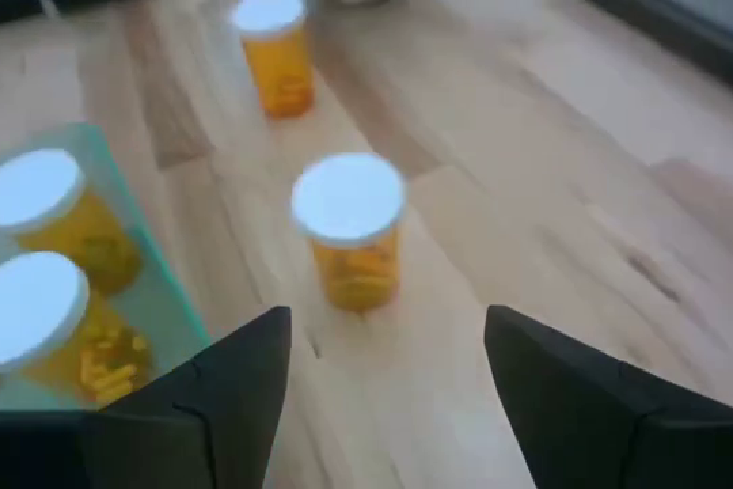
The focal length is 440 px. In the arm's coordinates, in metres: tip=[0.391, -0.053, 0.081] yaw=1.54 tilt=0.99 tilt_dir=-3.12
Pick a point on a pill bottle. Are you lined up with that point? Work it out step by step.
Pill bottle: pixel (350, 189)
Where the gripper would land if lowered straight down: (393, 423)
Gap right in the image ~ -0.012 m
Gap up in the image ~ 0.072 m
Image right, in the arm's axes = (cos(yaw), sin(yaw)) = (cos(1.54), sin(1.54)) = (0.031, 1.000)
Image up, in the arm's axes = (-sin(yaw), cos(yaw)) = (-1.000, 0.031)
Move = gap right * image right + gap up * image up = -0.012 * (0.031, 1.000) + 0.072 * (-1.000, 0.031) = (-0.072, -0.010) m
New position = tip + move = (0.391, -0.053) + (-0.072, -0.010) = (0.319, -0.063) m
Length of the move = sqrt((-0.072)**2 + (-0.010)**2) = 0.073 m
Lined up (within 0.02 m)? 0.073 >= 0.02, so no
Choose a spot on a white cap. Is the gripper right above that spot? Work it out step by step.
White cap: pixel (18, 313)
Where the gripper would land if lowered straight down: (393, 423)
Gap right in the image ~ -0.128 m
Gap up in the image ~ 0.021 m
Image right, in the arm's axes = (cos(yaw), sin(yaw)) = (cos(1.54), sin(1.54)) = (0.031, 1.000)
Image up, in the arm's axes = (-sin(yaw), cos(yaw)) = (-1.000, 0.031)
Move = gap right * image right + gap up * image up = -0.128 * (0.031, 1.000) + 0.021 * (-1.000, 0.031) = (-0.025, -0.127) m
New position = tip + move = (0.391, -0.053) + (-0.025, -0.127) = (0.366, -0.180) m
Length of the move = sqrt((-0.025)**2 + (-0.127)**2) = 0.129 m
Lined up (within 0.02 m)? 0.129 >= 0.02, so no
